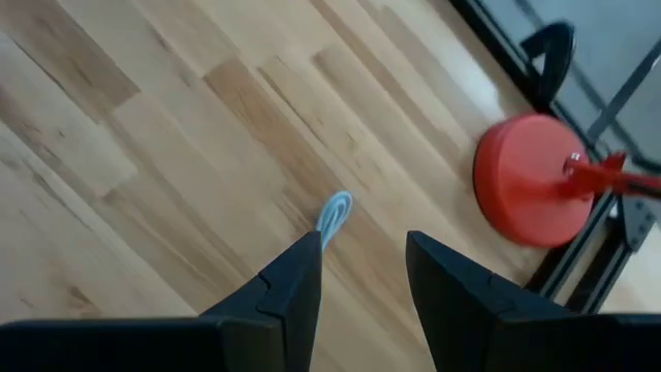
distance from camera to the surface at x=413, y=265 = 0.097m
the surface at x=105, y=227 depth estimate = 0.255m
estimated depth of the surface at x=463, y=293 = 0.067m
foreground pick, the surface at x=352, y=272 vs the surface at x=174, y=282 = the surface at x=174, y=282
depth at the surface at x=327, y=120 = 0.318m
